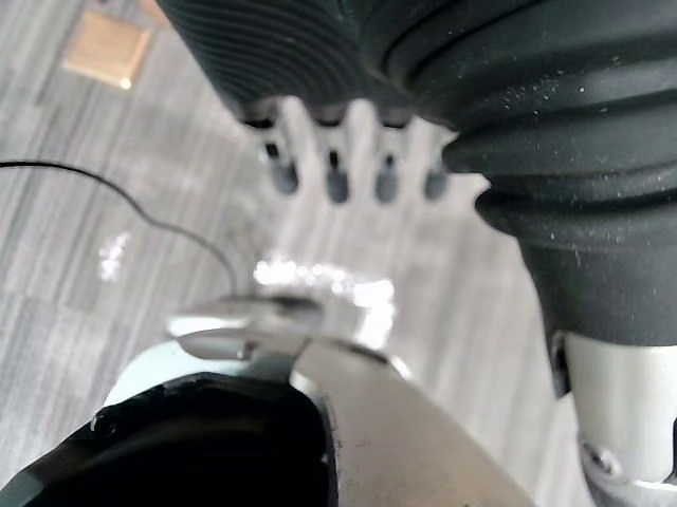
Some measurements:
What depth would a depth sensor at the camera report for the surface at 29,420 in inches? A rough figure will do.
21 inches
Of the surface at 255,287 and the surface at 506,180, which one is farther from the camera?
the surface at 255,287
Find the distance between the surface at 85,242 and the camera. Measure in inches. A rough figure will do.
22 inches
